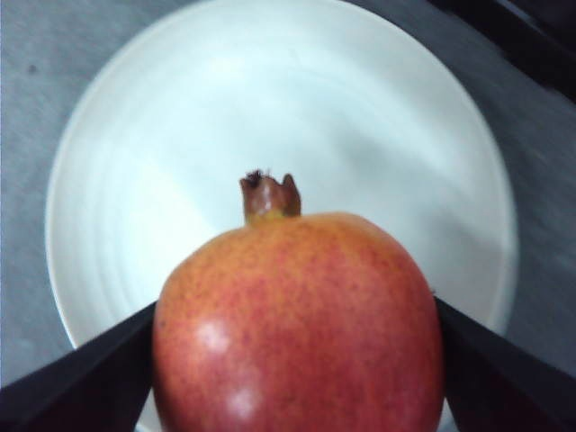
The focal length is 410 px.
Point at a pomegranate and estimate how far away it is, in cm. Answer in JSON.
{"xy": [297, 323], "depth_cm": 8.1}
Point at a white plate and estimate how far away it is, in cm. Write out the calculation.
Pixel: (315, 90)
Edges: (52, 176), (500, 160)
Size in the image = √((500 − 52)² + (176 − 160)²) = 448 px
True size ≈ 19.5 cm
Depth = focal length × true size / size in the image = 410 × 19.5 / 448 = 17.8 cm
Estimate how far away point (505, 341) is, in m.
0.098
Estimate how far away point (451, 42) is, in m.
0.188
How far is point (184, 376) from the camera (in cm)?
8.4
